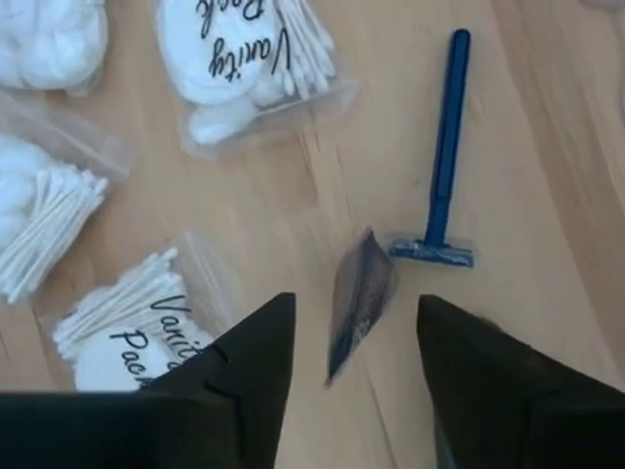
[INFO] alignment offset from the gripper axis to the white packet at <31, 170>: Left by 17.1 cm, up by 1.0 cm.
[INFO] gripper advance to level with the white packet at <31, 170>: 13.0 cm.
